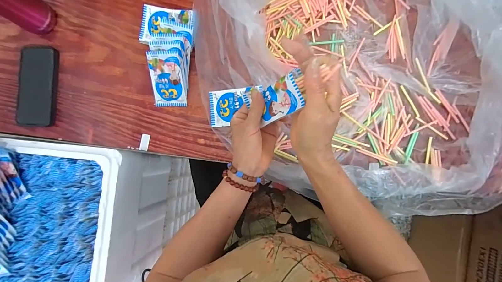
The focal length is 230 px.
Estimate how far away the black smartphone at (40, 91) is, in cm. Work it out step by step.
Opposite edges: (40, 45), (34, 126)
Physical size across the line of sight ~ 17.0 cm
Size in the image = sqrt((40 - 34)**2 + (126 - 45)**2) = 81 px
Depth = focal length * physical size / size in the image = 230 * 17.0 / 81 = 48.3 cm
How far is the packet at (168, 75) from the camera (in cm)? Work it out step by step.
Opposite edges: (162, 50), (172, 106)
Physical size across the line of sight ~ 10.9 cm
Size in the image = sqrt((172 - 162)**2 + (106 - 50)**2) = 57 px
Depth = focal length * physical size / size in the image = 230 * 10.9 / 57 = 44.0 cm
